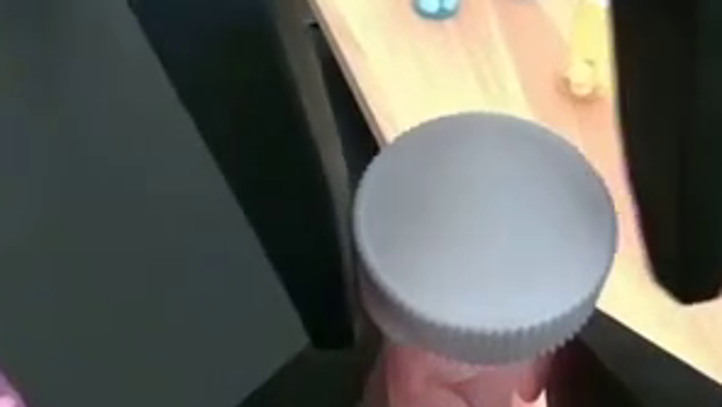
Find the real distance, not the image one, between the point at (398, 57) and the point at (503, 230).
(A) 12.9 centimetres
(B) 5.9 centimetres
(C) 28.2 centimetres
C
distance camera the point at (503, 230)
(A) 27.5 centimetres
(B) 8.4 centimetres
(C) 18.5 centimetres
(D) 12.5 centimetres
B
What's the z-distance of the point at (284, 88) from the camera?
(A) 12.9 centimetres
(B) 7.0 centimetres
B
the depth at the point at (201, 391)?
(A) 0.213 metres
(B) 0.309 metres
B
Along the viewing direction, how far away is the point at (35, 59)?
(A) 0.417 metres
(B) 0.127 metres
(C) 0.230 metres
A
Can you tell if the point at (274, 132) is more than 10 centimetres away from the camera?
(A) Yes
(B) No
B
